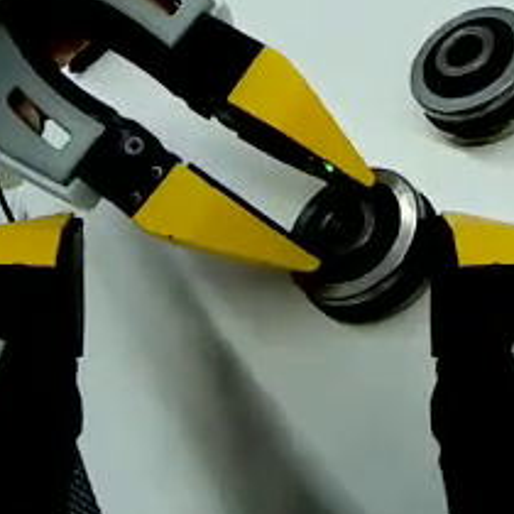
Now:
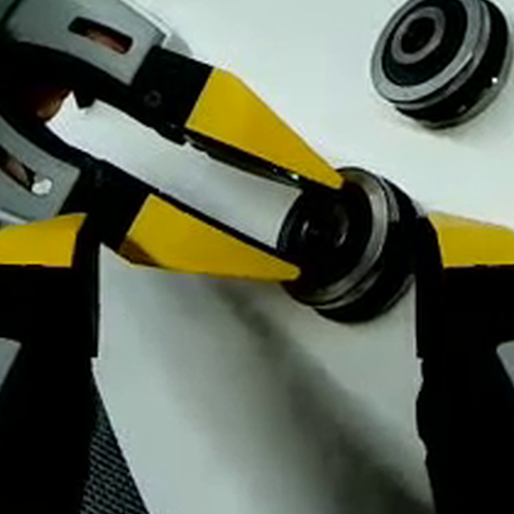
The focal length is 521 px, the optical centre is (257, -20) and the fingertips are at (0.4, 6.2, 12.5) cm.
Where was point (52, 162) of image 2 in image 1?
[73, 114]
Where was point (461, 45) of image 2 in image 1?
[506, 67]
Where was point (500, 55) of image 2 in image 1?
out of view
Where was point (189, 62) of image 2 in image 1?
[239, 35]
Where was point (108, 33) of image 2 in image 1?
out of view
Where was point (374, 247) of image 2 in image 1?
[399, 249]
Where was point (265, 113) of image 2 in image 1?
[311, 100]
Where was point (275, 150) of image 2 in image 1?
[315, 138]
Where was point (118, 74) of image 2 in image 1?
[161, 35]
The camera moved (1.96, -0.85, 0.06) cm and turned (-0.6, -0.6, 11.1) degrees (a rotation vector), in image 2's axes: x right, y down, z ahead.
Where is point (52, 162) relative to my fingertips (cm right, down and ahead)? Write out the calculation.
Match in image 1: (73, 114)
Lens distortion: too large to triangulate
Estimated depth ≈ 13.8 cm
Right of the camera ≈ -6.0 cm
Down from the camera ≈ 5.4 cm
From the fingertips = (right, down, depth) - fingertips = (-6.0, 5.4, 13.8) - (0.4, 6.2, 12.5) = (-6.4, -0.8, 1.3) cm
Would closing now pinch that exact spot? no
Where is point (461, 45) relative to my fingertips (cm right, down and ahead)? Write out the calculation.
Match in image 1: (506, 67)
Lens distortion: too large to triangulate
Estimated depth ≈ 13.1 cm
Right of the camera ≈ 5.5 cm
Down from the camera ≈ 1.7 cm
From the fingertips = (right, down, depth) - fingertips = (5.5, 1.7, 13.1) - (0.4, 6.2, 12.5) = (5.1, -4.5, 0.6) cm
Would closing now pinch that exact spot? no
